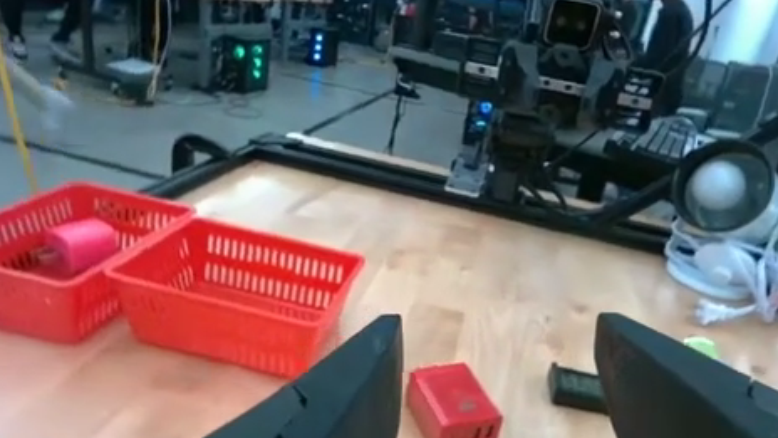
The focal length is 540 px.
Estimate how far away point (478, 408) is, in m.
0.351
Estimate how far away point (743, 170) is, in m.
0.621
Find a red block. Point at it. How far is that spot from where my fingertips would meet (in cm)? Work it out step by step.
Where the fingertips would meet: at (497, 332), depth ≈ 11.0 cm
Red block: at (455, 413), depth ≈ 34.1 cm
Ahead = object depth - fingertip depth = 34.1 - 11.0 = 23.1 cm
Right of the fingertips ≈ -0.5 cm
Down from the fingertips ≈ 9.2 cm
Straight-line distance = √(ahead² + right² + down²) = √(23.1² + (-0.5)² + 9.2²) = 24.9 cm
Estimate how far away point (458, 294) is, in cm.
53.9
